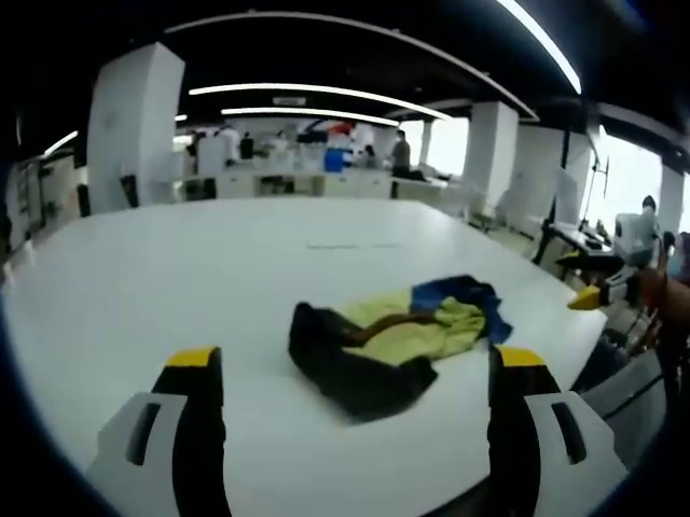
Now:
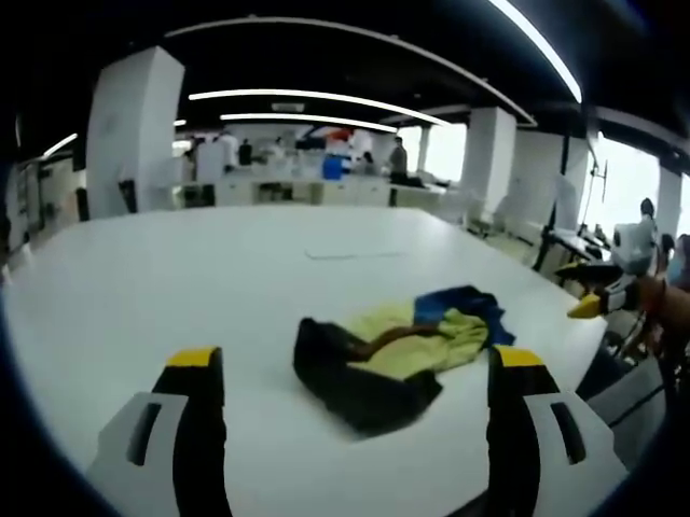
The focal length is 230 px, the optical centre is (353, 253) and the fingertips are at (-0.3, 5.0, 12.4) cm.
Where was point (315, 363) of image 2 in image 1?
[310, 348]
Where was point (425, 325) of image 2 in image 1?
[421, 313]
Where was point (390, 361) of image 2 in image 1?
[385, 347]
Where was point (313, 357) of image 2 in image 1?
[308, 342]
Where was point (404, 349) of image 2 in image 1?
[400, 336]
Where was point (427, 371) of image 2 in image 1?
[422, 357]
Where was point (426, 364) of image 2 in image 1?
[421, 351]
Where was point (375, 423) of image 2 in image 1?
[370, 408]
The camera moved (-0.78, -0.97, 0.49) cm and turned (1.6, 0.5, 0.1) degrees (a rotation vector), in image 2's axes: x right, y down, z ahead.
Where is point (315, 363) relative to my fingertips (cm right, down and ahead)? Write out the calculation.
Match in image 1: (310, 348)
Lens distortion: small
With the camera's turn undone = (310, 348) rotated by (-1.6, -0.5, -0.1) degrees = (308, 356)
Shift in x = 308 - 315 = -7 px, too small to triangulate
Depth: about 24.2 cm
Right of the camera: about -4.4 cm
Down from the camera: about 12.8 cm
From the fingertips = (right, down, depth) - fingertips = (-4.4, 12.8, 24.2) - (-0.3, 5.0, 12.4) = (-4.1, 7.8, 11.8) cm
If I closed now, would that point be between the fingertips? no
